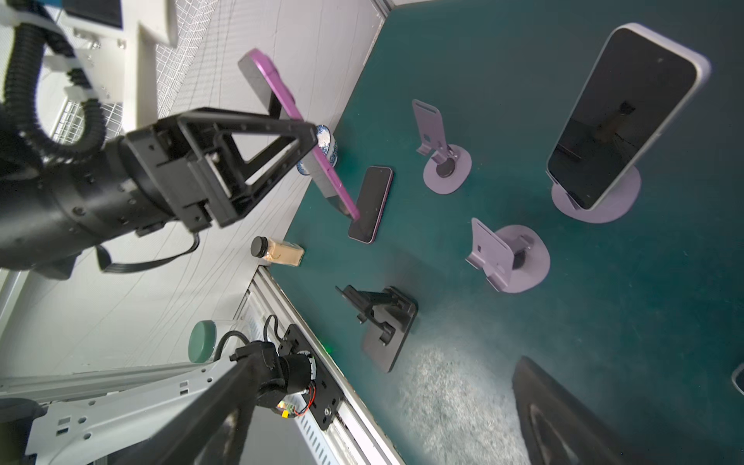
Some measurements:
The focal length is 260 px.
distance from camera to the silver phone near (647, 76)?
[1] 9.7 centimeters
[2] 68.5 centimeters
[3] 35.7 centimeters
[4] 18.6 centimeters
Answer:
[4]
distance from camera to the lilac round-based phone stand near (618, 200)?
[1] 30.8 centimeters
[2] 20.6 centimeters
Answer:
[1]
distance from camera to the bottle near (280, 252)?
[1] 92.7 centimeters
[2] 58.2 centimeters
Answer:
[2]
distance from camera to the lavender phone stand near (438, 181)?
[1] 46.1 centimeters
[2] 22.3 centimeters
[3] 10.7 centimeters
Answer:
[1]
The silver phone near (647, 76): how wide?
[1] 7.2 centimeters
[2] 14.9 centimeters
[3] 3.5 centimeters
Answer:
[1]
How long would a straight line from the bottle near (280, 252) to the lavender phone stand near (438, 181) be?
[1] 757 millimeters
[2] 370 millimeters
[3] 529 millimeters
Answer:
[2]
